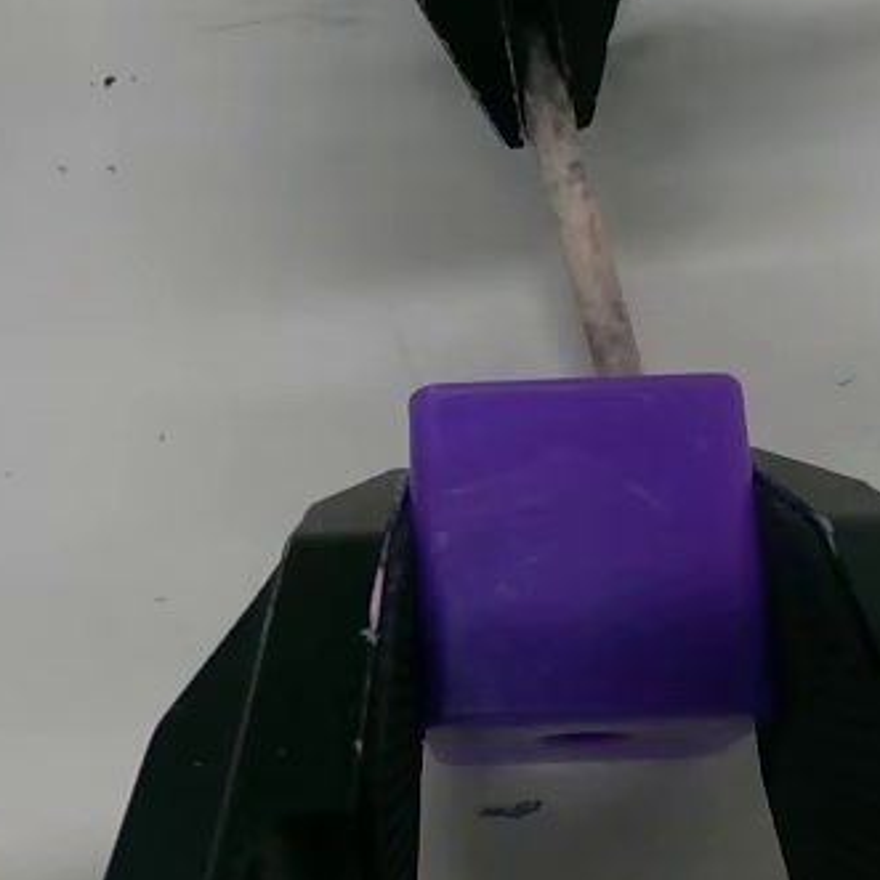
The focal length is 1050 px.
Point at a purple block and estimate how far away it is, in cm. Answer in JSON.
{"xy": [583, 506], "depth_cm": 8.1}
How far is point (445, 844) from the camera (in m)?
0.094
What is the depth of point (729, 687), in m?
0.078
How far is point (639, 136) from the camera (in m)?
0.124
